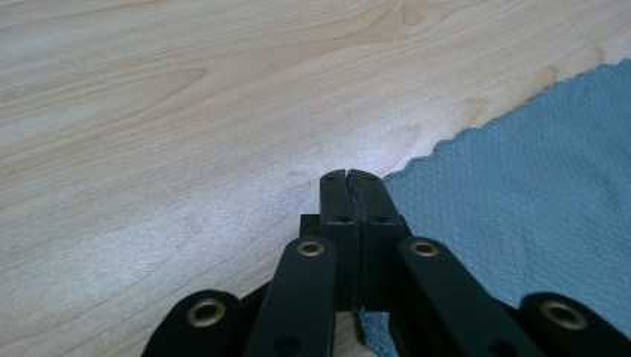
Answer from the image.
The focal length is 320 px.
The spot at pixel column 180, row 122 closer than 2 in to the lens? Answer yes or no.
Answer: no
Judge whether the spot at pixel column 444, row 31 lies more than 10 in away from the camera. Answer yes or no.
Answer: no
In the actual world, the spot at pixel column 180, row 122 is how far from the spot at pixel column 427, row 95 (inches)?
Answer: roughly 4.1 in
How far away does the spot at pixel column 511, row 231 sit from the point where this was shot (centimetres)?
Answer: 11.7 cm from the camera.
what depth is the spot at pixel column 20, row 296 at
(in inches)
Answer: Somewhere near 3.7 in.
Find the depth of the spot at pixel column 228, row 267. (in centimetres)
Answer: It's 10.4 cm away.
